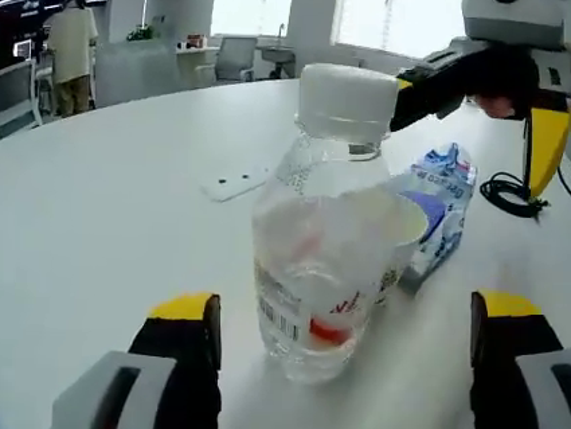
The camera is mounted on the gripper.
distance camera to the surface at column 530, row 258 (cm) ... 24.6
farthest of the surface at column 335, row 102 and the surface at column 358, row 3 ... surface at column 358, row 3
camera depth of the surface at column 392, row 8 (cm) ... 196.4
the surface at column 354, row 389 camera depth (cm) ... 15.8
direct distance the surface at column 397, row 272–the surface at column 392, row 8 (cm) ... 276.2
more distant: the surface at column 397, row 272 or the surface at column 430, row 49 ... surface at column 430, row 49
